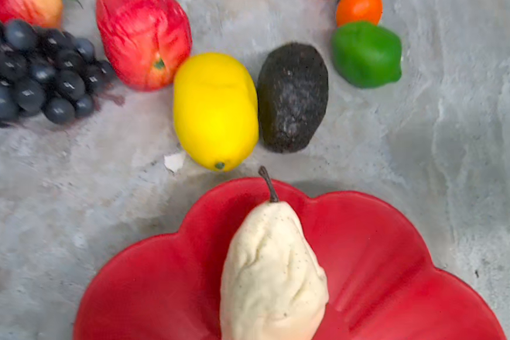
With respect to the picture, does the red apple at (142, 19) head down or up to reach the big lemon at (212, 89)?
Down.
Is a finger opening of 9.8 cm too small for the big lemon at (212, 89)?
No.
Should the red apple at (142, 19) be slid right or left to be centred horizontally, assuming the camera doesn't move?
Right.
